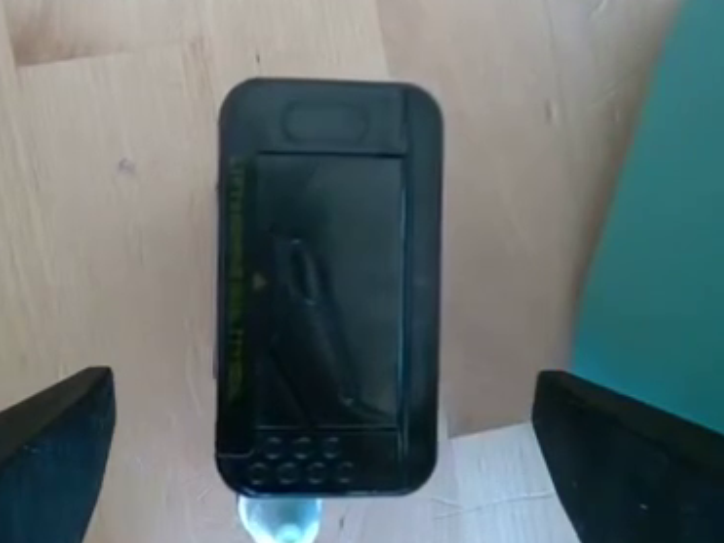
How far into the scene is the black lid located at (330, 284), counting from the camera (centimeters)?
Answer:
8.2 cm
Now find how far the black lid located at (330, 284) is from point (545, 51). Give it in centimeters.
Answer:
12.5 cm
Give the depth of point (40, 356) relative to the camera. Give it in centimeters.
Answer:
14.9 cm
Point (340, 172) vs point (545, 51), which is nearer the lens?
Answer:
Point (340, 172)
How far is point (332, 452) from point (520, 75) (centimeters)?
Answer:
12.9 cm
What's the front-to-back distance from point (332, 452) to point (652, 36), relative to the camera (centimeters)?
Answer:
10.3 cm
